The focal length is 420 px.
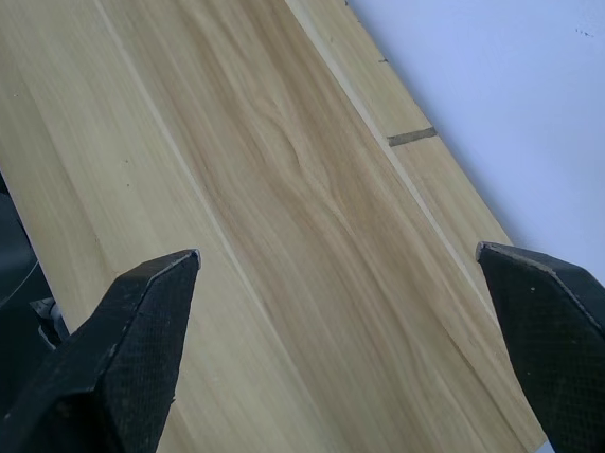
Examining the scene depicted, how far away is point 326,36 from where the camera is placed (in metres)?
0.394

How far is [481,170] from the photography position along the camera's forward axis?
15.22 inches

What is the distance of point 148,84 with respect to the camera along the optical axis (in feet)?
1.113

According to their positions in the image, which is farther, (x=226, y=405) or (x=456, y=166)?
(x=456, y=166)

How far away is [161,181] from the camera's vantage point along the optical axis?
12.43 inches

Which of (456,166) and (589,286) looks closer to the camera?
(589,286)

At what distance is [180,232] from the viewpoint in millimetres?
306

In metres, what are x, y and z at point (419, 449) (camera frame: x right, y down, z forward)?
(0.080, 0.153, 0.286)

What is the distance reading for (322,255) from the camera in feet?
1.066

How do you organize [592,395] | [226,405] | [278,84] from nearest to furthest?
[592,395] < [226,405] < [278,84]

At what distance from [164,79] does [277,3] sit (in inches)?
5.44

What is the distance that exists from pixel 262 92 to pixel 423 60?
0.607 ft

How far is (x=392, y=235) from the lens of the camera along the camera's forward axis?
1.122 feet

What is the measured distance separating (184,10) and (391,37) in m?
0.209

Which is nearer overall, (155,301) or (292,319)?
(155,301)

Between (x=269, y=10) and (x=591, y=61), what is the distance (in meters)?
0.276

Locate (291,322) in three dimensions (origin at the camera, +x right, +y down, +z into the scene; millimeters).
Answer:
(-8, 69, 301)

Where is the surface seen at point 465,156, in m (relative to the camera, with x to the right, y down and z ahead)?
(0.155, -0.067, 0.390)

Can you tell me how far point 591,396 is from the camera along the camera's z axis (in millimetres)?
64

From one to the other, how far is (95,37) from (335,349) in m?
0.311

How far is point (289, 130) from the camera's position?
1.171ft

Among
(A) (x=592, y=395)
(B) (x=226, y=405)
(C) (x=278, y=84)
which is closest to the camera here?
(A) (x=592, y=395)
